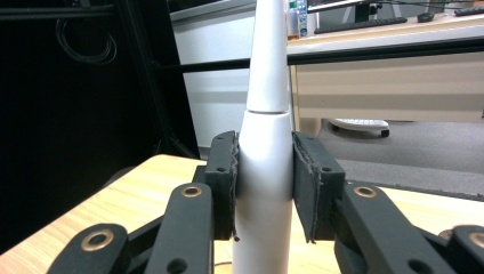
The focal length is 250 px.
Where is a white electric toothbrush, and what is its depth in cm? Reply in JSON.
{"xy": [264, 179], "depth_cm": 9.4}
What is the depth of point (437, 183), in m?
1.159
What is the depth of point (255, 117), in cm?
9.3
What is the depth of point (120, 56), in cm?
126.8
